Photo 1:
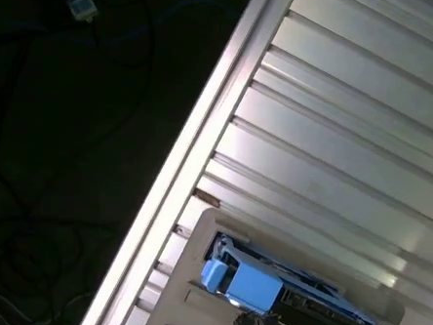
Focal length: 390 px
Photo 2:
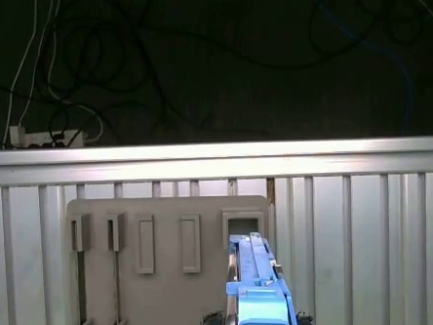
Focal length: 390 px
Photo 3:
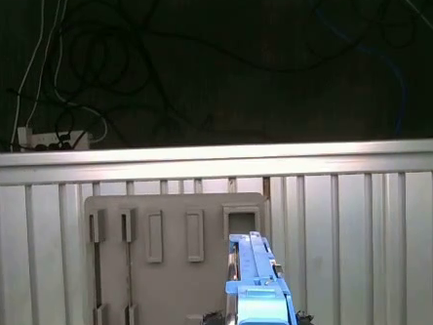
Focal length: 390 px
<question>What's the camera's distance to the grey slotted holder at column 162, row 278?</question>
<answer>It's about 440 millimetres away.</answer>
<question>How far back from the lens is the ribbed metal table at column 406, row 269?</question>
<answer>The depth is 442 millimetres.</answer>
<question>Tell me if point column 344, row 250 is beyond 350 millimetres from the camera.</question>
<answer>yes</answer>
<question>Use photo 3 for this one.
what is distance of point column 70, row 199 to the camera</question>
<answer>453 millimetres, roughly.</answer>
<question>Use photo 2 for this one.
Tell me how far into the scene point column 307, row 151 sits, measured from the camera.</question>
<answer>I'd say 401 millimetres.</answer>
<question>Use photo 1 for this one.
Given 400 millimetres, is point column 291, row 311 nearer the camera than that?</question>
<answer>yes</answer>
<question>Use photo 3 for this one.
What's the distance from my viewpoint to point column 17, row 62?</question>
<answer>It's 1323 millimetres away.</answer>
